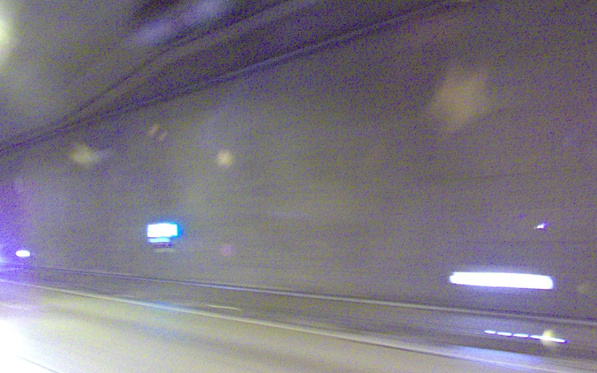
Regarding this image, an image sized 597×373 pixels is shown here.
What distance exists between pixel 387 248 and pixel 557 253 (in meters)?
2.78

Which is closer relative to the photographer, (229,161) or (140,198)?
(229,161)

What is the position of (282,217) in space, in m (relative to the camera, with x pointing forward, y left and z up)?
(10.41, 0.31, -0.61)

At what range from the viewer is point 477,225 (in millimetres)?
7439

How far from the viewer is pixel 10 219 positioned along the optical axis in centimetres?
2214

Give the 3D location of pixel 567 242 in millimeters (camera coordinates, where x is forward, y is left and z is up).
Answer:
(6518, -3603, -731)

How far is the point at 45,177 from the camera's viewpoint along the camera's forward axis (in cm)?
1943

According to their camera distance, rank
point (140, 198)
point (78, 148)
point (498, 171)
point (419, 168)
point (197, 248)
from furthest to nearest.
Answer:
point (78, 148), point (140, 198), point (197, 248), point (419, 168), point (498, 171)

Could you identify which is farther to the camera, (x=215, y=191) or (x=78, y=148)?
(x=78, y=148)

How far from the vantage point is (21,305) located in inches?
442

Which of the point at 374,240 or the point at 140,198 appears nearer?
the point at 374,240

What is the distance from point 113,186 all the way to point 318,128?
27.3 feet

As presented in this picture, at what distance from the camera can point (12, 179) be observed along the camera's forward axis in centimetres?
2177

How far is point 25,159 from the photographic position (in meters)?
20.8

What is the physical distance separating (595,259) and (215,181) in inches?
321

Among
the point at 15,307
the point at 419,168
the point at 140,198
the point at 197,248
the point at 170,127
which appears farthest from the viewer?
the point at 140,198

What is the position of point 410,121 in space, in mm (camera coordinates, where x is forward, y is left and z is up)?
(8294, -1849, 1029)

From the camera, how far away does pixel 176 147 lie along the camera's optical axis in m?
13.2

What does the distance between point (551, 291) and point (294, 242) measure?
4979 millimetres

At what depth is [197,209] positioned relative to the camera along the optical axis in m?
12.5

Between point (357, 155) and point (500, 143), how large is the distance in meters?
2.60

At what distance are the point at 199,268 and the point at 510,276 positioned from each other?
7639mm

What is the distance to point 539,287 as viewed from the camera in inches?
266
